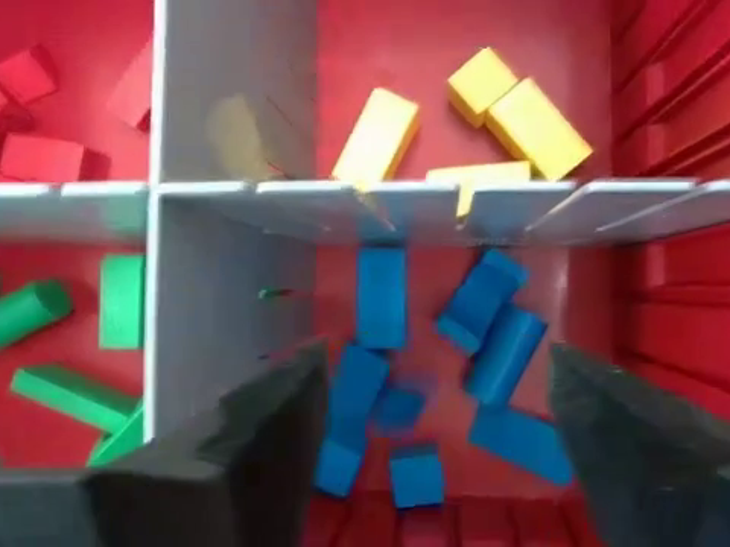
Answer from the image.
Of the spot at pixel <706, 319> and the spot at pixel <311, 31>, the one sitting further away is the spot at pixel <311, 31>.
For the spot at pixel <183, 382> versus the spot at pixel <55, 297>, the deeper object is the spot at pixel <55, 297>.
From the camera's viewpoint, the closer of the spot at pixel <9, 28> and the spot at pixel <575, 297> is the spot at pixel <575, 297>.
